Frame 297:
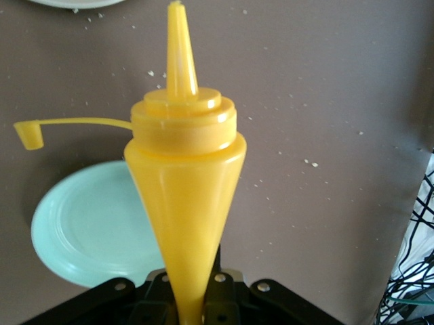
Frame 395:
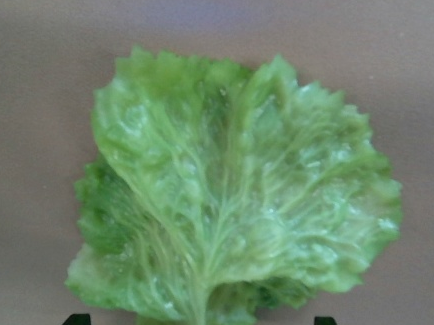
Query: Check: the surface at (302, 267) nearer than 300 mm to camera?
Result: yes
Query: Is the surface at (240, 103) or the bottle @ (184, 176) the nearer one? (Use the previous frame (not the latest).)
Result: the bottle @ (184, 176)
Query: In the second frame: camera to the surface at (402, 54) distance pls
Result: 128 mm
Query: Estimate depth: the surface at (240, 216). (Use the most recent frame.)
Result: 131 mm
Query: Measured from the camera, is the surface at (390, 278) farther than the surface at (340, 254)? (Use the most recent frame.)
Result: yes
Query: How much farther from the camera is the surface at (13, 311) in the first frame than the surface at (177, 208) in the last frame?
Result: 228 mm
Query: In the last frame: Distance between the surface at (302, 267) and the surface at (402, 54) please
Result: 80 mm
